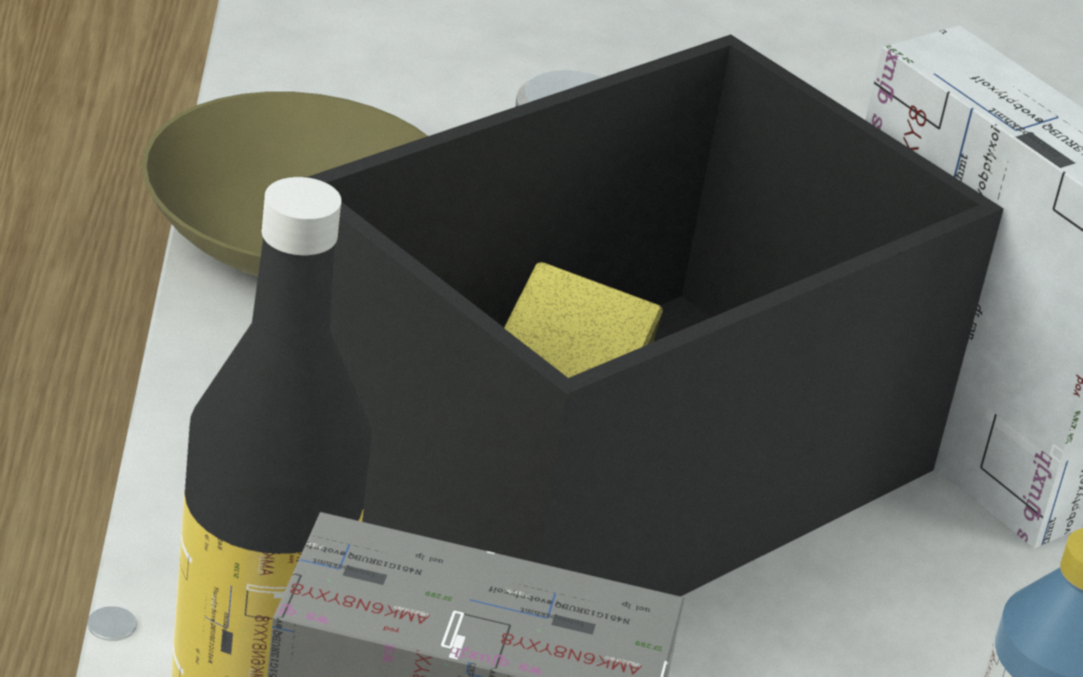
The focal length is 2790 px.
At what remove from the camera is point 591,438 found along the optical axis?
50.01 inches

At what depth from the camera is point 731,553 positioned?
4.632ft

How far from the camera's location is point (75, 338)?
3047 mm

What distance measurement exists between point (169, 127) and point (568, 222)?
0.263 m

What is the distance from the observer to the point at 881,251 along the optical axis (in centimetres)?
136.8

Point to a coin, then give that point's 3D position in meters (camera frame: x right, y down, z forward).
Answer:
(112,624), at (-0.204, 0.136, 1.326)

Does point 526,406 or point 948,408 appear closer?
point 526,406

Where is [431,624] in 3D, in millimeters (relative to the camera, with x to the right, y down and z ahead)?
(-40, 105, 1024)

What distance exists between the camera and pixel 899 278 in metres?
1.383

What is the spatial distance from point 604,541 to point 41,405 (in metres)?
1.713

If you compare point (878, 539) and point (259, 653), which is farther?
point (878, 539)

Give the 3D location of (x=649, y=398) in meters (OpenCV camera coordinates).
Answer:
(0.050, 0.027, 1.285)

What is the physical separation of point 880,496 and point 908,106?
0.682ft

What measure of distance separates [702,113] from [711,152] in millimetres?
31

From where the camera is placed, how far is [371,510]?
1389 millimetres

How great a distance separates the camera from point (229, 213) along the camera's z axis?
5.318 ft

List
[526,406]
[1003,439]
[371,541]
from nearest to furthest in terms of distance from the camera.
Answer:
[371,541] < [526,406] < [1003,439]

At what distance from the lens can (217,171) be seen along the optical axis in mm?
1638
